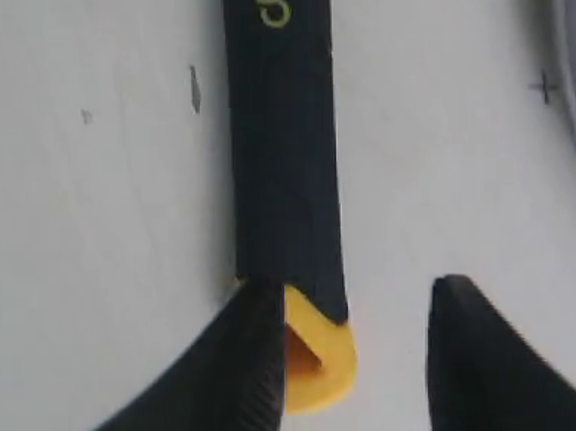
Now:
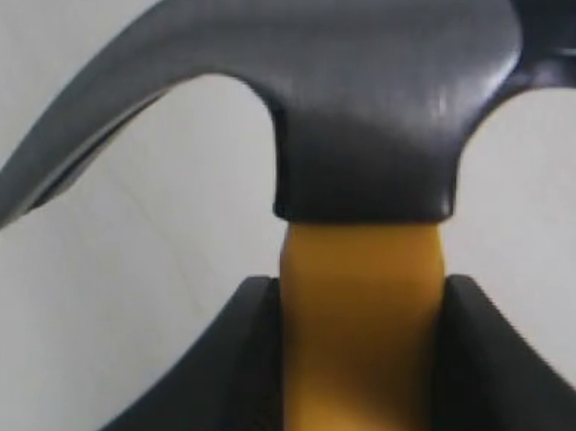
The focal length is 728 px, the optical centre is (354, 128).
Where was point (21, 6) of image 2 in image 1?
out of view
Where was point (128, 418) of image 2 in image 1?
on the gripper
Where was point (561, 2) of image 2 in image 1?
moved
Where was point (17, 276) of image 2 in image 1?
out of view
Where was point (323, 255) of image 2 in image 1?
moved
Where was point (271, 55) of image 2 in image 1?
moved
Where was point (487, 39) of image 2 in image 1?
out of view
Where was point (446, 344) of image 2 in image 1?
on the gripper
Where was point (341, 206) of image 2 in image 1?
moved
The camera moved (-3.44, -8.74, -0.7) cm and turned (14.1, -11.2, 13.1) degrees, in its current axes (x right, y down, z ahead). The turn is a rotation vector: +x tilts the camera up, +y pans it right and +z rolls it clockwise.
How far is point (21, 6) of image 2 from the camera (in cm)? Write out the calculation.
Match in image 1: out of view, so can't triangulate
Depth ≈ 26.9 cm
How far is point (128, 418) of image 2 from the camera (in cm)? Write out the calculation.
Match in image 1: it moves with the camera, so can't triangulate
Depth ≈ 7.6 cm
